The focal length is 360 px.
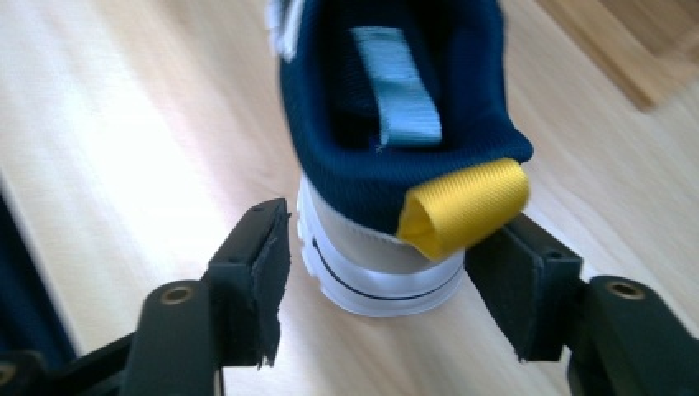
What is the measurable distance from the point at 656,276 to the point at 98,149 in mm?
290

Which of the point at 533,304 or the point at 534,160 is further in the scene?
the point at 534,160

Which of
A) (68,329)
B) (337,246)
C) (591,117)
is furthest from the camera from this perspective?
(591,117)

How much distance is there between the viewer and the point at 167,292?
6.5 cm

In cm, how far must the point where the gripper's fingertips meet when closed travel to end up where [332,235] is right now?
1.6

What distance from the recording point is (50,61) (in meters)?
0.198

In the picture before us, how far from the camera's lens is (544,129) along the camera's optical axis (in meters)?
0.193

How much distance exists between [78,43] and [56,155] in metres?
0.067

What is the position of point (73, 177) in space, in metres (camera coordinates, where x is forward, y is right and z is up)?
(0.182, -0.141, 0.010)

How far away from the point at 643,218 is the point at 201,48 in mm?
253

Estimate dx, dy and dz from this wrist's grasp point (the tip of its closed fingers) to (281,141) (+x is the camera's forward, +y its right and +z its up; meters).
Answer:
(0.077, -0.045, 0.036)

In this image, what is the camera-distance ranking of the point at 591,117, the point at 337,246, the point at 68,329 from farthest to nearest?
the point at 591,117 → the point at 68,329 → the point at 337,246

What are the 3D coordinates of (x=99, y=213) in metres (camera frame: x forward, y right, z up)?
(0.178, -0.125, -0.008)

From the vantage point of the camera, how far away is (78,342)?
164 mm

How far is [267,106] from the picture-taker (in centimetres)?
19.4

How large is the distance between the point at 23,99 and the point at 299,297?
0.600ft

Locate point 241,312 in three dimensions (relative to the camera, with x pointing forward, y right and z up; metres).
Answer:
(0.070, -0.021, -0.023)

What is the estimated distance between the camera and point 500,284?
0.082 m

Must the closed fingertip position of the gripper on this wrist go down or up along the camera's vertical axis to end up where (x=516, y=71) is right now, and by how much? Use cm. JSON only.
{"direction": "up", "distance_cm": 7.8}

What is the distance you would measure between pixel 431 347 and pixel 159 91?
0.193 metres

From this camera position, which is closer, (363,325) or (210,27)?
(363,325)

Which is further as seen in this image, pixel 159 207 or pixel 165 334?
pixel 159 207

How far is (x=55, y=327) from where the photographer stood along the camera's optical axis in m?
0.165

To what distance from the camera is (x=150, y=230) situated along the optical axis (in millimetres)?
176

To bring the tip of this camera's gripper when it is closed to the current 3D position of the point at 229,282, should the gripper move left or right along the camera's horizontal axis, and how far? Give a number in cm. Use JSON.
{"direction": "left", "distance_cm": 3.2}

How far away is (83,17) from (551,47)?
0.889ft

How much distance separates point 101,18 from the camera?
0.205 metres
